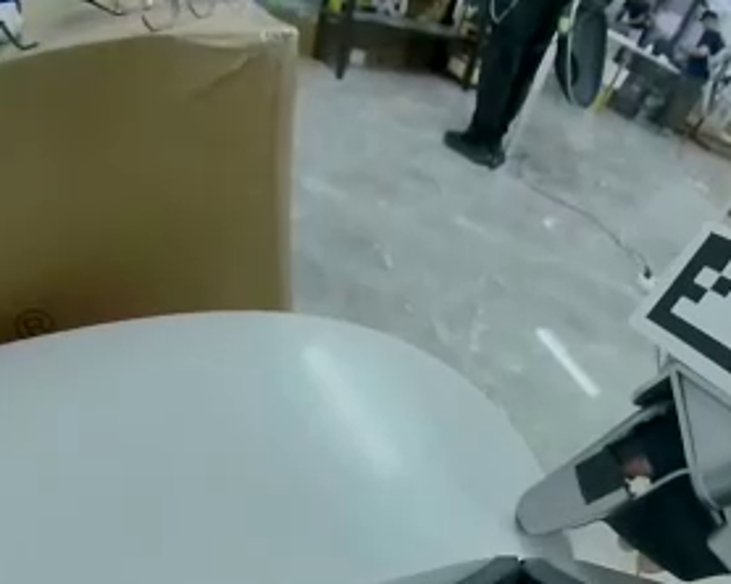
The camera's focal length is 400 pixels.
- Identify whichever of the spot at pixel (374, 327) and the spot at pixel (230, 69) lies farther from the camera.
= spot at pixel (374, 327)
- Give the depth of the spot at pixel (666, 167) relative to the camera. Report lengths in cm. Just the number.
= 274
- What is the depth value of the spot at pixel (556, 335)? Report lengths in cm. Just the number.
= 104
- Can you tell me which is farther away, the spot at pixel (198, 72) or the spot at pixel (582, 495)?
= spot at pixel (198, 72)
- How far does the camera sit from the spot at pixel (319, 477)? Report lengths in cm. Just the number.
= 20
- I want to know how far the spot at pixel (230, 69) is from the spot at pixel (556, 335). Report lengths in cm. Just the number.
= 103
